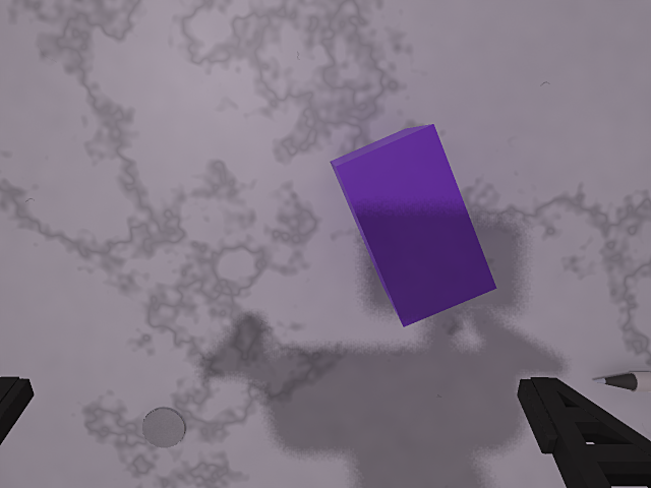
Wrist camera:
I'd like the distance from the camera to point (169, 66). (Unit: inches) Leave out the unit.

9.8

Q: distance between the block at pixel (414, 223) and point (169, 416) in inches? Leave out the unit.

6.5

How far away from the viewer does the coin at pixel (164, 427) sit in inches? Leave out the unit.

11.0

